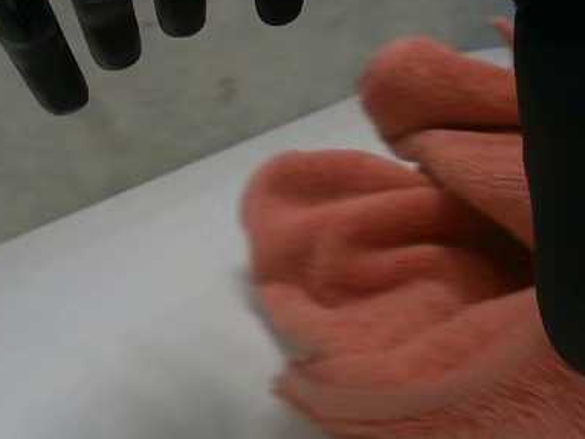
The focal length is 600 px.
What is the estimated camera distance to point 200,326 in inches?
12.69

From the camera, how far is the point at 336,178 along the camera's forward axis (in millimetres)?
279

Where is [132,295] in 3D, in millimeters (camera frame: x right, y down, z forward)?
(-103, 49, 384)

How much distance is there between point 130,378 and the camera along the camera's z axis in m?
0.289

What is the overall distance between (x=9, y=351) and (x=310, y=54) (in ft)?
1.980

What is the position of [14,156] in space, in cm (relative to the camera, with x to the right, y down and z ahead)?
(-29.2, -6.6, 63.6)

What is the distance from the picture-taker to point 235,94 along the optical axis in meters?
0.781

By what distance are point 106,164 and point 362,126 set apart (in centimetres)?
29.6

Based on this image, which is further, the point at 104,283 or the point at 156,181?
the point at 156,181

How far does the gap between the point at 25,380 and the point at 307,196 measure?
18.0cm

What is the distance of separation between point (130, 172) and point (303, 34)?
30.6cm

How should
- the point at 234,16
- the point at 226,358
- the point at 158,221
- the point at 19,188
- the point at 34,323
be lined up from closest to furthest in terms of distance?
the point at 226,358 < the point at 34,323 < the point at 158,221 < the point at 19,188 < the point at 234,16

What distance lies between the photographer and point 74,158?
0.671 m

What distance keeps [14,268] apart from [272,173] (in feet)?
1.131

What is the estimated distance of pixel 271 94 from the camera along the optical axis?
80.9cm

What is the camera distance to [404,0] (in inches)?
36.39

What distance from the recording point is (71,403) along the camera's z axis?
11.05 inches

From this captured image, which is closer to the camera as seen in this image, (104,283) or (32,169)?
(104,283)

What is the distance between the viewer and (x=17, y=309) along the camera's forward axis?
0.421 m

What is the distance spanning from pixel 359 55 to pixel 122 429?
2.416ft

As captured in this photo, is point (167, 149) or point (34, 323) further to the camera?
point (167, 149)

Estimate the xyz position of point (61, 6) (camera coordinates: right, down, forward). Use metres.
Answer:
(-0.242, -0.223, 0.643)

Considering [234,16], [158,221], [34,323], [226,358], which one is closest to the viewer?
[226,358]
